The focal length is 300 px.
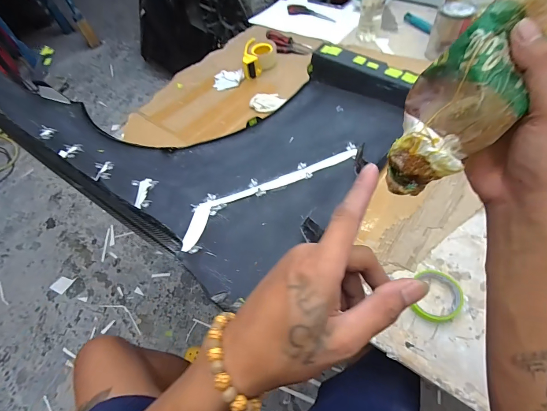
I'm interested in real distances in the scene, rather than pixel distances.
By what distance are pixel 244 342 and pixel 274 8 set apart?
53.62 inches

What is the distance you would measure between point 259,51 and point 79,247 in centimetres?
111.8

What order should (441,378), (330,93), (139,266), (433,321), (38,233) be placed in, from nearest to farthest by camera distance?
(441,378) < (433,321) < (330,93) < (139,266) < (38,233)

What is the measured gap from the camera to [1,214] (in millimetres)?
1480

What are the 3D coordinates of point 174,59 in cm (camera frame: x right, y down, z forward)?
(-67.3, -98.6, 202.2)

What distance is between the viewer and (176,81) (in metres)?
0.987

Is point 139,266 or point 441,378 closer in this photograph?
point 441,378

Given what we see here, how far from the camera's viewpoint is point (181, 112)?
910 mm

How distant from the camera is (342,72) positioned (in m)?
0.800

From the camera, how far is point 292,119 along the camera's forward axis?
2.660 ft

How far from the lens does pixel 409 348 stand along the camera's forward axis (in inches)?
19.34

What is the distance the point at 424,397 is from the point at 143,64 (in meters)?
2.490

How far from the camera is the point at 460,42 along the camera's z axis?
0.220 m

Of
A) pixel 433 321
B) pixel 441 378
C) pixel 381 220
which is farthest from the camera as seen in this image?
pixel 381 220

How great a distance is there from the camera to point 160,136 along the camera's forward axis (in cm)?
82.4

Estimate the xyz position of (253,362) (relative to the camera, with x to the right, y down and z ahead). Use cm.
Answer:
(-1.3, 9.9, 18.8)

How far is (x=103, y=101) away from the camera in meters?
1.937

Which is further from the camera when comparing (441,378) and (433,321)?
(433,321)

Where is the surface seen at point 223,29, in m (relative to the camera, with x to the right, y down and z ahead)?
(-0.310, -1.097, 1.867)

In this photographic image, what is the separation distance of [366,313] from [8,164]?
2.163m

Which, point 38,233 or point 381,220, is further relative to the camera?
point 38,233

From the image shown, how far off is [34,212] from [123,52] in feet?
4.953

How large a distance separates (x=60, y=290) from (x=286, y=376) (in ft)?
4.487
